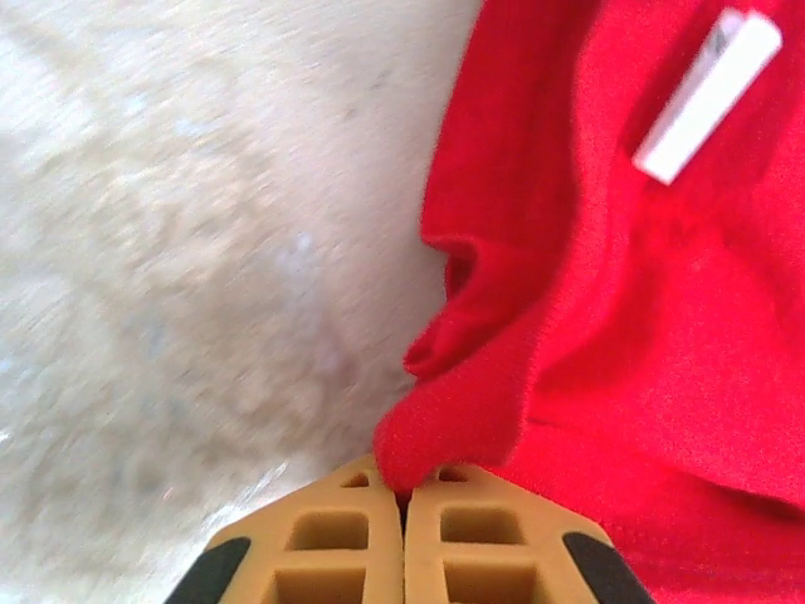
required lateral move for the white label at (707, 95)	right
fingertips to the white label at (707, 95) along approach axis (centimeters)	5
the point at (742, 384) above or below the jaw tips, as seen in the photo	above
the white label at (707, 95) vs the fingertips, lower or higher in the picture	higher
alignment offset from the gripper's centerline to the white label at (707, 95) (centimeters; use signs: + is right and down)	7, -7
